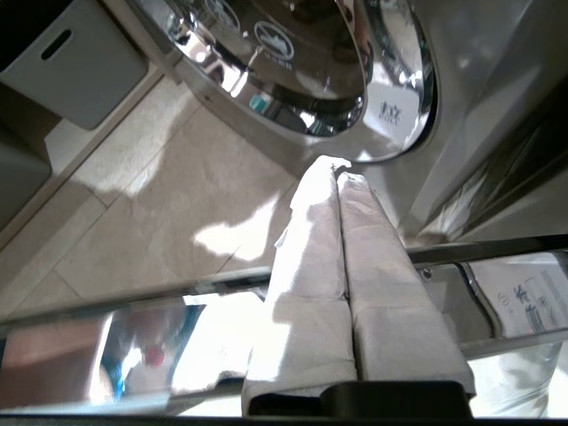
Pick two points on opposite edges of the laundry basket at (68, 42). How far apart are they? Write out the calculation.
Physical span ≈ 32.0 cm
Opposite edges: (20, 91), (102, 9)
Apparent span = sqrt((102 - 20)^2 + (91 - 9)^2) = 116 px
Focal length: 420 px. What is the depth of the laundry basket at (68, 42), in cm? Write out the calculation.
Depth = focal length * physical span / apparent span = 420 * 32.0 / 116 = 115.9 cm
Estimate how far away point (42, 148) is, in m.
1.37
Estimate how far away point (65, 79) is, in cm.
120.6
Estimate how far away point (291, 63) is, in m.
0.62
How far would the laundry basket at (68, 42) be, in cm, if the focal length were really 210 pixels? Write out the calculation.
Depth = focal length * physical span / apparent span = 210 * 32.0 / 116 = 57.9 cm
